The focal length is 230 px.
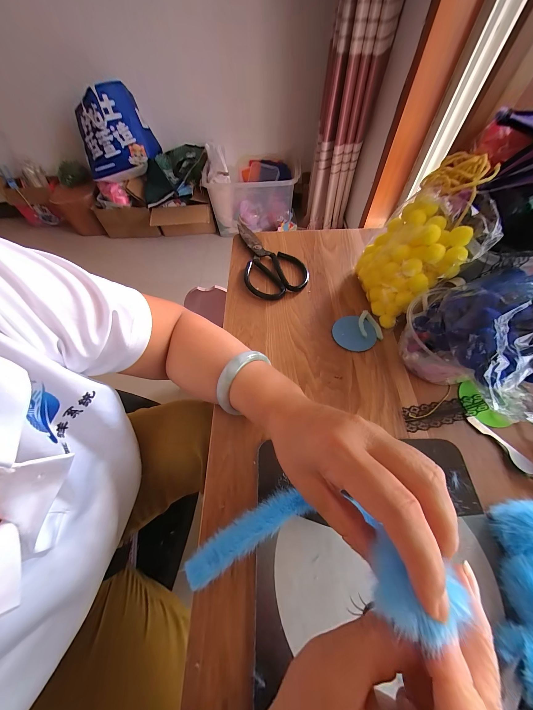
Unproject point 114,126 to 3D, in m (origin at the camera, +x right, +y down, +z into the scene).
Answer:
(-0.710, -1.067, 1.067)

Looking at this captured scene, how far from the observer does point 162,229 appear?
4.864 ft

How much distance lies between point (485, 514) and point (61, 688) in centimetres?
50.1

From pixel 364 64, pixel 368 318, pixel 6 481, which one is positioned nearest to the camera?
pixel 6 481

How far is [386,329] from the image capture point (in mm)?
313

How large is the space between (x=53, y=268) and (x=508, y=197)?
17.16 inches

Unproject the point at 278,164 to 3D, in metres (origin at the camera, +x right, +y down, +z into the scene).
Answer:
(0.068, -1.092, 1.313)

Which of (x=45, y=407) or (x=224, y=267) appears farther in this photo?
(x=224, y=267)

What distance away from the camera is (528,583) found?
0.169 meters

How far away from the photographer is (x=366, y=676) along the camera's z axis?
102mm

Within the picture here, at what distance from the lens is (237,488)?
0.762ft

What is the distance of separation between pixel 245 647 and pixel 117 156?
1747 millimetres

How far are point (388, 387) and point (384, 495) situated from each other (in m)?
0.199

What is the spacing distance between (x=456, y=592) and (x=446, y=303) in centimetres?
22.0

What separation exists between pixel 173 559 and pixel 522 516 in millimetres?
526

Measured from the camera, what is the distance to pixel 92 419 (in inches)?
8.92

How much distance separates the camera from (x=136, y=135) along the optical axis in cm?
114.2

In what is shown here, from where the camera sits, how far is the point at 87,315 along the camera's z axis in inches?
7.91

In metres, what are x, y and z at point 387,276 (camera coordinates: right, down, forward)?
(0.152, -0.098, 0.289)

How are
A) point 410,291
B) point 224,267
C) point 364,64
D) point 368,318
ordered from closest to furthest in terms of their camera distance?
point 410,291, point 368,318, point 364,64, point 224,267

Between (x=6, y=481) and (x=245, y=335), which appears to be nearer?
(x=6, y=481)

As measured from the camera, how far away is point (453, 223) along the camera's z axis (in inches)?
10.24

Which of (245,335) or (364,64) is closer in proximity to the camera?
(245,335)
